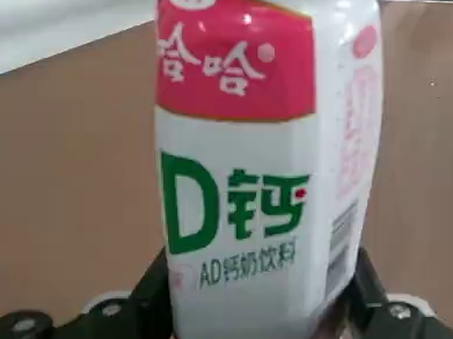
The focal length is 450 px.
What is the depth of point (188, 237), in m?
0.096
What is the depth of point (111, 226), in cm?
25.1
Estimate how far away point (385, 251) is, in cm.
24.7
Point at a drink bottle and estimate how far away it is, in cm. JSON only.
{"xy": [267, 126], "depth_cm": 8.1}
